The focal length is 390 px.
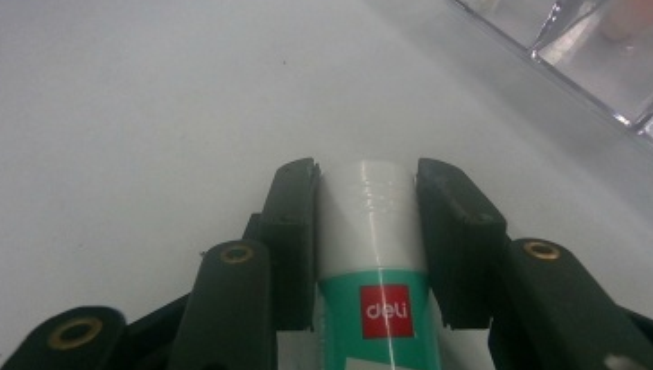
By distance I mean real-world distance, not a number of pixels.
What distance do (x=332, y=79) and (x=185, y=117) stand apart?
49 millimetres

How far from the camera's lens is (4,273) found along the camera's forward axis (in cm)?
10.3

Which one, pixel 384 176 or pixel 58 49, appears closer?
pixel 384 176

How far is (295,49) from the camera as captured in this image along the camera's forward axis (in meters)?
0.138

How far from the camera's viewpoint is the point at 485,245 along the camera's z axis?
0.069 metres

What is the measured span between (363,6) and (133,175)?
0.100 m

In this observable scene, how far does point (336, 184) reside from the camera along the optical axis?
90mm

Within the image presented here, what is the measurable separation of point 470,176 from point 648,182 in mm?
54

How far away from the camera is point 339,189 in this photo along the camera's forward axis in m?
0.088

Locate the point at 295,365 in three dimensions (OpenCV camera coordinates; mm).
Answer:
(-8, 44, 93)

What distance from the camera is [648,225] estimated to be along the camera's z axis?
0.107 metres

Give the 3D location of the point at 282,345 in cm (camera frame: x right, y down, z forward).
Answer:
(-1.1, 3.9, 9.3)

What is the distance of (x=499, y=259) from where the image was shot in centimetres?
6.9

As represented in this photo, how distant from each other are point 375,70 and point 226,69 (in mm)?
50

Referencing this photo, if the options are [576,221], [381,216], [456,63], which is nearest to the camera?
[381,216]

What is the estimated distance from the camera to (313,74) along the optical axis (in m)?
0.132

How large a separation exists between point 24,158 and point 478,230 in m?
0.128

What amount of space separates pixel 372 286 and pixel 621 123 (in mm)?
107

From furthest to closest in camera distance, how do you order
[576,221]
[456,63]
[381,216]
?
[456,63] → [576,221] → [381,216]

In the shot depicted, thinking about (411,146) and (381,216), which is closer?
(381,216)

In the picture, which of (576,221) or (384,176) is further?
(576,221)

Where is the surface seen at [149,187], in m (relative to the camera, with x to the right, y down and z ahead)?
(-0.051, 0.001, 0.114)

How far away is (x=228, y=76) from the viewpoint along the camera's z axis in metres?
0.132
